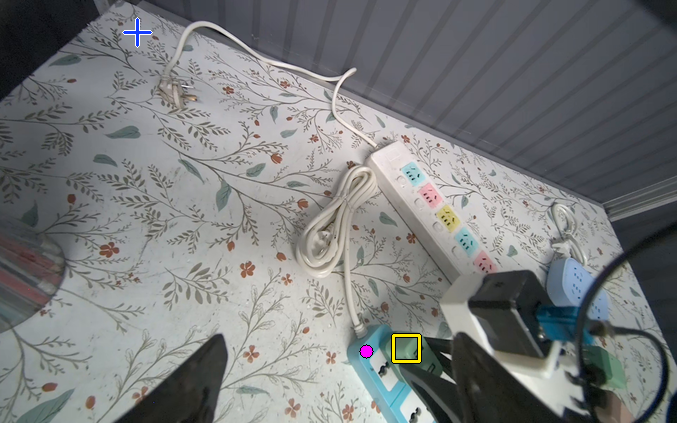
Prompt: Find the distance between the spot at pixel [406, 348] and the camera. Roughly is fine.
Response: 216 mm

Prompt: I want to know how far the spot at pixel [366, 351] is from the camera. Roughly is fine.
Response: 245 mm

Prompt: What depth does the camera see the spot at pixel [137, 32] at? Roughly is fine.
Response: 344 mm

